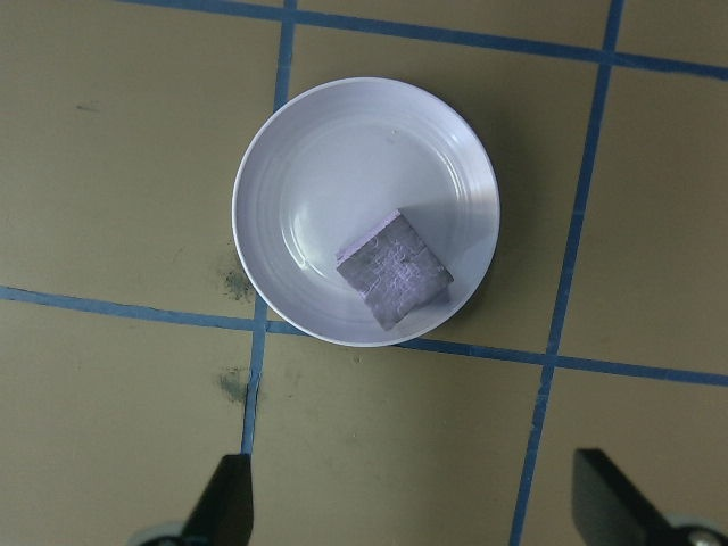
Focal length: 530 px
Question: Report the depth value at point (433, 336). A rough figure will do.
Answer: 17 inches.

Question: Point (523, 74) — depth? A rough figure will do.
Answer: 16 inches.

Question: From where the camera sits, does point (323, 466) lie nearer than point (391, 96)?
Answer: No.

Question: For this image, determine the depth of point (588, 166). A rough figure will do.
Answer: 16 inches.

